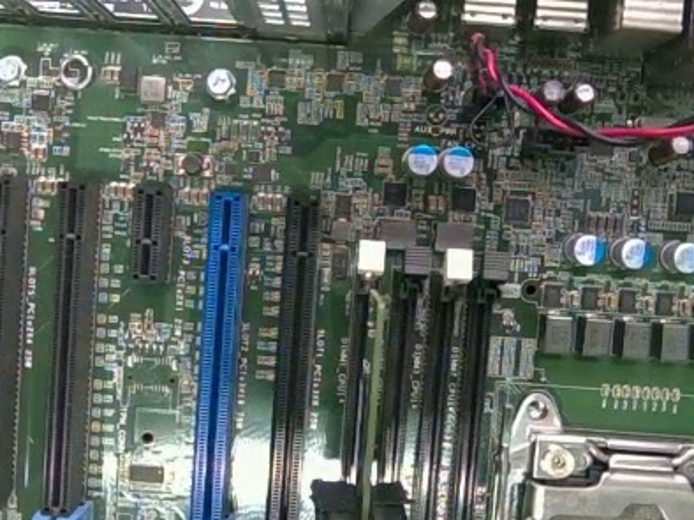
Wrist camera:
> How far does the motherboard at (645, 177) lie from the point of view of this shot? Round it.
0.19 metres
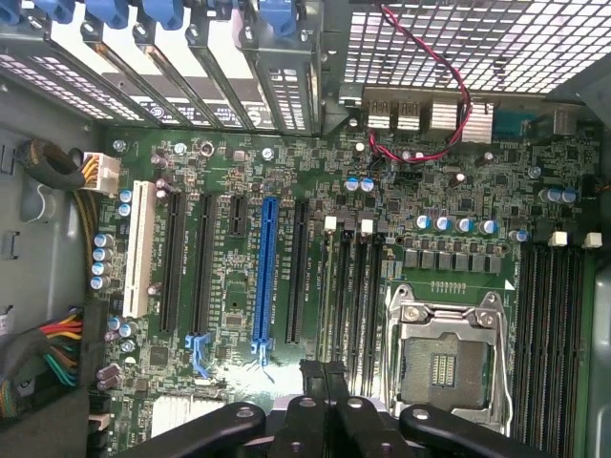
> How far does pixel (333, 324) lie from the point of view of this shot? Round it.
0.24 metres
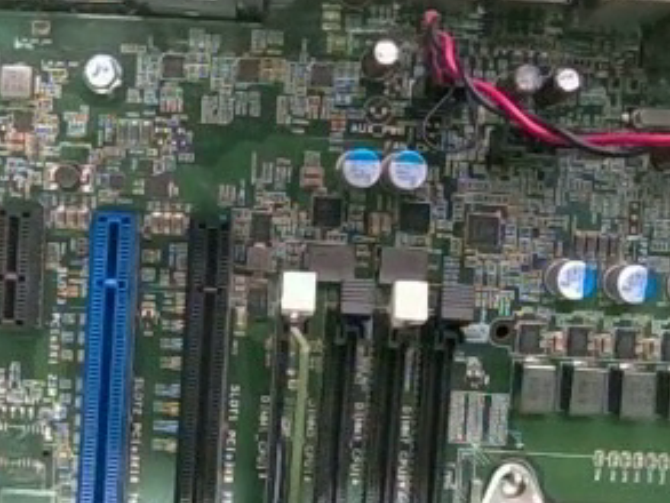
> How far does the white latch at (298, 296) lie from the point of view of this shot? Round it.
0.18 metres
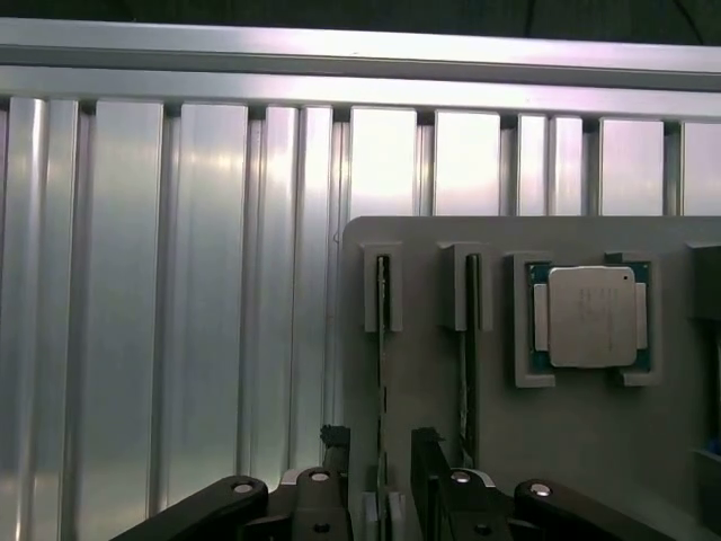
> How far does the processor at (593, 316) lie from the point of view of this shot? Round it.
0.19 metres
